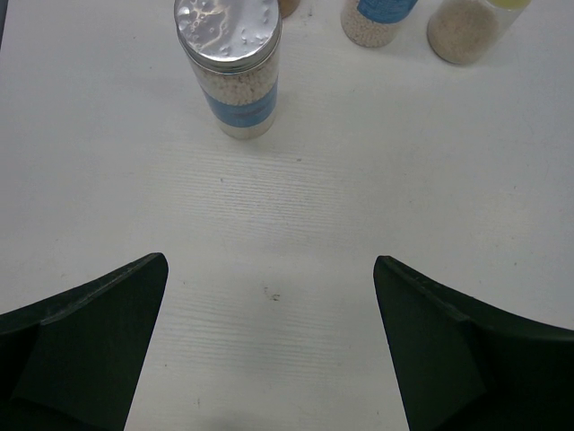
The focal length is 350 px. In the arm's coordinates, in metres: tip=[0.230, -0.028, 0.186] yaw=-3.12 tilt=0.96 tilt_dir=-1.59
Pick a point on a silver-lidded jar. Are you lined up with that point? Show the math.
Silver-lidded jar: at (230, 38)
Going straight down, the gripper lands at: (266, 255)
Offset right in the image ≈ -0.021 m
Offset up in the image ≈ 0.114 m
Image right, in the arm's axes = (cos(yaw), sin(yaw)) = (cos(-3.12), sin(-3.12)) = (-1.000, -0.022)
Image up, in the arm's axes = (-sin(yaw), cos(yaw)) = (0.022, -1.000)
Move = offset right * image right + offset up * image up = -0.021 * (-1.000, -0.022) + 0.114 * (0.022, -1.000) = (0.024, -0.114) m
Goal = tip + move = (0.230, -0.028) + (0.024, -0.114) = (0.254, -0.142) m
Length of the move = sqrt(0.024^2 + (-0.114)^2) = 0.116 m
Lined up (within 0.02 m)? 0.116 >= 0.02, so no
